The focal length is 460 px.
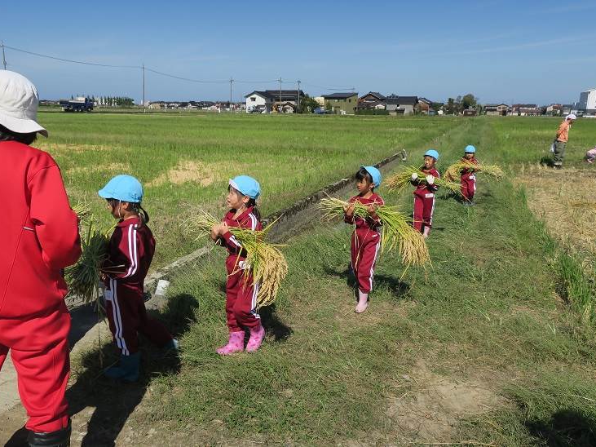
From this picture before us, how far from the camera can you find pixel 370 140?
22771 millimetres

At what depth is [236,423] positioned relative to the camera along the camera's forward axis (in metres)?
2.70

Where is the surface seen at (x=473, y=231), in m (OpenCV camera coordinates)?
(2.66, 0.12, 6.99)

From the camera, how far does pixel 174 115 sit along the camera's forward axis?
64136mm

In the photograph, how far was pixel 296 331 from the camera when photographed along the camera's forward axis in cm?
386

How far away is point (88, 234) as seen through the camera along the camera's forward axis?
2958 millimetres

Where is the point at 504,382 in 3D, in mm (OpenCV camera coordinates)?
(1452, 1116, 3245)

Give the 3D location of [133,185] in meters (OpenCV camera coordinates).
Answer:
(-1.05, -0.24, 2.91)

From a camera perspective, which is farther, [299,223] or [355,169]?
[355,169]

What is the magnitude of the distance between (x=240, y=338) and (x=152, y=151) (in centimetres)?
1444

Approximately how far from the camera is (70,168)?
12.1m

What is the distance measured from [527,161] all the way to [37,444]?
1759cm

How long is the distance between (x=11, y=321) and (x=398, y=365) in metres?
2.54

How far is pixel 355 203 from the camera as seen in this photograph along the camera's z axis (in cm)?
421

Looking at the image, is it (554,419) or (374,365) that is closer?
(554,419)

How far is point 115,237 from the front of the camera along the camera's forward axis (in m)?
2.89

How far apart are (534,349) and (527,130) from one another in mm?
35426

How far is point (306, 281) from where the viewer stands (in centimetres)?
489

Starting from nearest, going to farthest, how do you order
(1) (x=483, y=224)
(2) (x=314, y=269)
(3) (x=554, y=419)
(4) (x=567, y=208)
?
(3) (x=554, y=419) → (2) (x=314, y=269) → (1) (x=483, y=224) → (4) (x=567, y=208)

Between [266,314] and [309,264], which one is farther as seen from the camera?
[309,264]

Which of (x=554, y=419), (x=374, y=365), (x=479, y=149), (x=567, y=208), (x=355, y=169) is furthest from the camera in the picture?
(x=479, y=149)

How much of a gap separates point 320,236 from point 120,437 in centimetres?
421

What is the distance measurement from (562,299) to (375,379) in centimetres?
256
